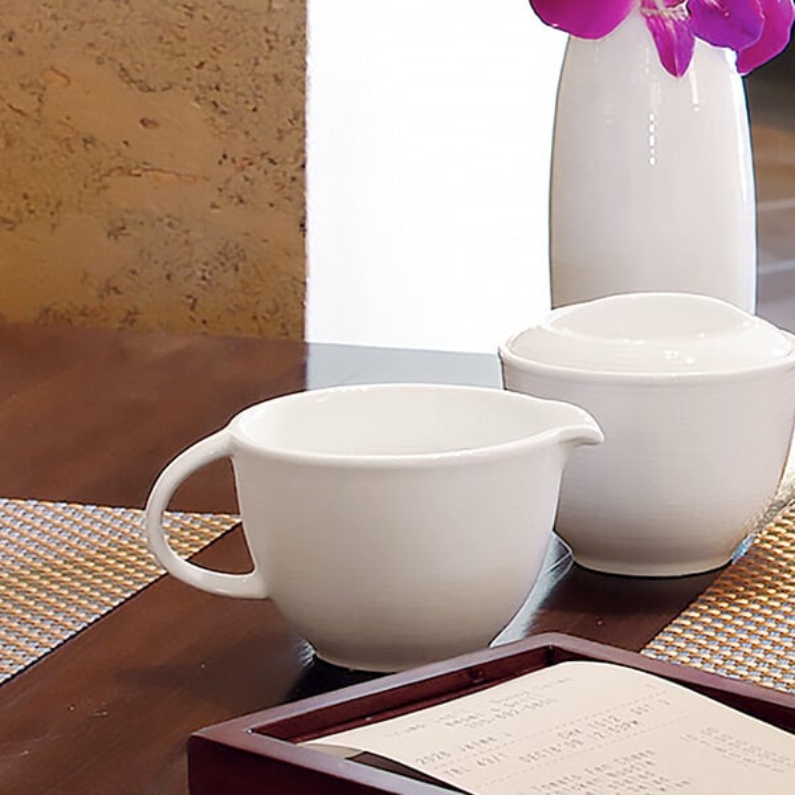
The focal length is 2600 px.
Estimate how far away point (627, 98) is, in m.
0.954
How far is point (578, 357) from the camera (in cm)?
77.6
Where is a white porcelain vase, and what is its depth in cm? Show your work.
Pixel: (651, 174)
Opposite edges: (632, 15), (667, 290)
Apparent size = √((667 - 632)² + (290 - 15)²) = 277 px
Actual size ≈ 10.2 cm
Distance = focal length × actual size / apparent size = 2600 × 10.2 / 277 = 95.7 cm
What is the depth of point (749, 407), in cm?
76.8
